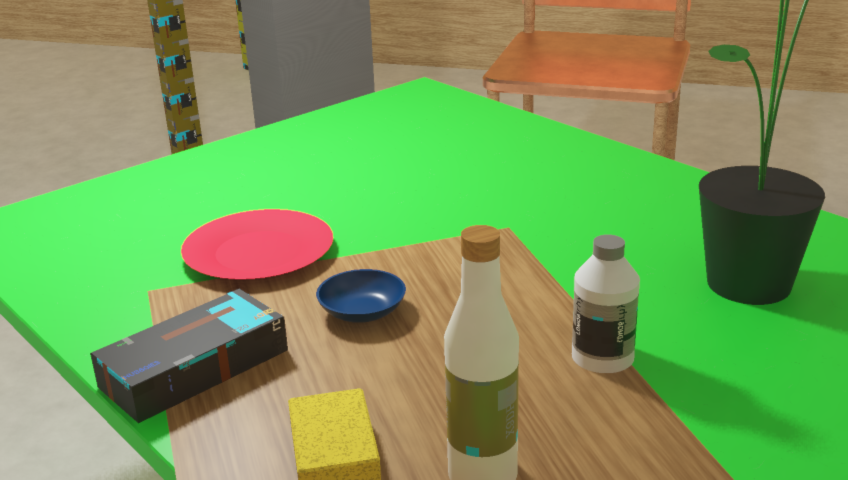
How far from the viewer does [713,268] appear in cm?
112.7

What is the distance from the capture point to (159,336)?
1.021m

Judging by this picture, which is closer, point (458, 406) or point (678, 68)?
point (458, 406)

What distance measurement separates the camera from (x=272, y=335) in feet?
3.430

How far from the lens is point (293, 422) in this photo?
0.907 m

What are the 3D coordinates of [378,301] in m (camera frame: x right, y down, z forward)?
(-0.051, 0.068, 1.143)

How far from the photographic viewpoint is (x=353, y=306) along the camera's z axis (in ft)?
3.723

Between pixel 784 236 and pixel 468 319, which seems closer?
pixel 468 319

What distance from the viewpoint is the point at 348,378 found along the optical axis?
1019mm

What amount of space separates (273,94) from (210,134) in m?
0.925

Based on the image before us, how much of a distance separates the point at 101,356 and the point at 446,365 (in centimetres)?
36.9

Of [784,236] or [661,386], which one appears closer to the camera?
[661,386]

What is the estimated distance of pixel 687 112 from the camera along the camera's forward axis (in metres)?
3.390

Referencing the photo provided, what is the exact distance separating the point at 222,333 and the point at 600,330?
0.373m

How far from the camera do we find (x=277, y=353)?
41.66 inches

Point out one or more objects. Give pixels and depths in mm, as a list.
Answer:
- bowl (361, 294): 1156 mm
- plate (257, 243): 1279 mm

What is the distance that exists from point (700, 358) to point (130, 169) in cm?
88.9

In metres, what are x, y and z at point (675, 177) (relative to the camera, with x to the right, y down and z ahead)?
(0.349, -0.087, 1.423)
